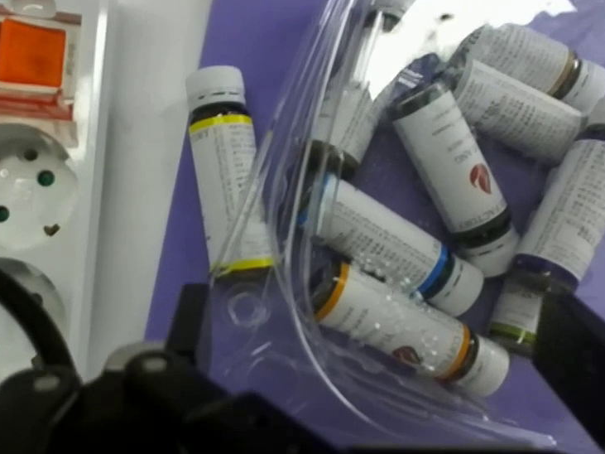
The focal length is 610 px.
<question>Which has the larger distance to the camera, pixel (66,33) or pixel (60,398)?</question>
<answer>pixel (66,33)</answer>
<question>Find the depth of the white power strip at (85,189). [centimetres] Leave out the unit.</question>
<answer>19.2</answer>
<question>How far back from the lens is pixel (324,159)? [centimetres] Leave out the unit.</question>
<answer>22.7</answer>
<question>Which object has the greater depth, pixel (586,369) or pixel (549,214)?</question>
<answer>pixel (549,214)</answer>
